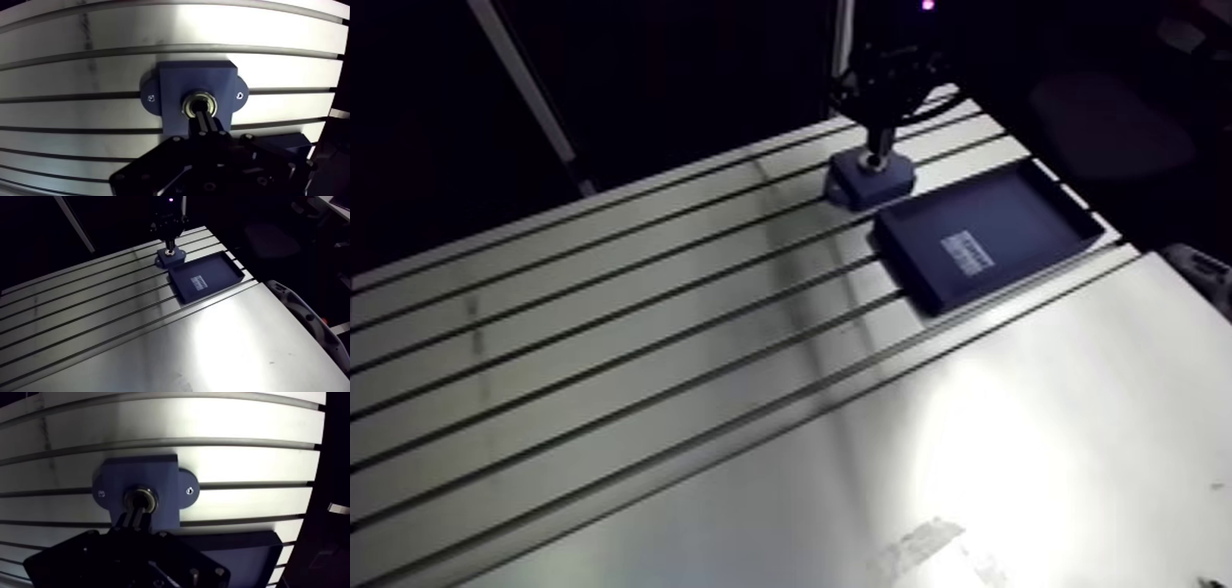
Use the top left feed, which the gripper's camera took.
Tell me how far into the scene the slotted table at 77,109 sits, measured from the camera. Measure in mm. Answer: 230
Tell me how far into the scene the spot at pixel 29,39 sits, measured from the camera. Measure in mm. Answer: 186
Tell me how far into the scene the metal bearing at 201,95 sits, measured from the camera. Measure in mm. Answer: 188
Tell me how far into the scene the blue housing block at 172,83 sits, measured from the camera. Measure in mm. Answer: 188
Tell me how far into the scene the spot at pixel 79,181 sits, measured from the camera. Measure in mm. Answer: 294
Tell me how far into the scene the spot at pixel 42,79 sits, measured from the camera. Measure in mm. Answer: 210
